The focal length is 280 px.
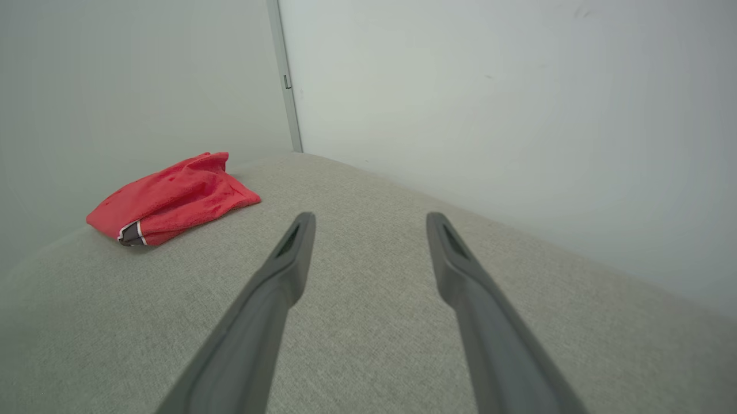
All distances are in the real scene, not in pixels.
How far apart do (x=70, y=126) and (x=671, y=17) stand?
3.017 feet

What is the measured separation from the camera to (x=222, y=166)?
46.2 centimetres

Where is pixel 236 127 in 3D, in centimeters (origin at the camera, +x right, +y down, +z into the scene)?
(-34.0, -20.2, 73.1)

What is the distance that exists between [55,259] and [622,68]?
2.447 ft

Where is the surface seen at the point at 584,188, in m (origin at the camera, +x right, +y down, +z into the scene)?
(0.331, -0.024, 0.419)

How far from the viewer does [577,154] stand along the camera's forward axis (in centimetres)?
40.9

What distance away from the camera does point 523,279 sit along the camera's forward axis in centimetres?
28.4

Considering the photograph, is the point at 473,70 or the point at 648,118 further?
the point at 473,70

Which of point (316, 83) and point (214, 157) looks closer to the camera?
point (214, 157)

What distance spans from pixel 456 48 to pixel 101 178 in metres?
0.733

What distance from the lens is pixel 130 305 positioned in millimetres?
265

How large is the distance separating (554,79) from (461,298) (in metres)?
0.450

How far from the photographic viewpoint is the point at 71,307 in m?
0.267

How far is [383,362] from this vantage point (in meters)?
0.211

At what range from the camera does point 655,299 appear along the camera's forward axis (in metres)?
0.268

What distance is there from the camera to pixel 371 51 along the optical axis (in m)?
0.583

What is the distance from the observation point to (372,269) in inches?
11.47

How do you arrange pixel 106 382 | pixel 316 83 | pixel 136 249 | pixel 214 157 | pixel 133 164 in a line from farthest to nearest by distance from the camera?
pixel 316 83 > pixel 133 164 > pixel 214 157 > pixel 136 249 > pixel 106 382

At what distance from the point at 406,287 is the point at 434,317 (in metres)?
0.039

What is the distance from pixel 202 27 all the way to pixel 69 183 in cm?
41.4

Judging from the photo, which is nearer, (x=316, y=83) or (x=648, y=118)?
(x=648, y=118)

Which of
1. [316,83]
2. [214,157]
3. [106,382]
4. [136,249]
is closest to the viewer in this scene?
[106,382]

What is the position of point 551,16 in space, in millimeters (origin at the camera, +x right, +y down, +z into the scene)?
(251, -256, 370)
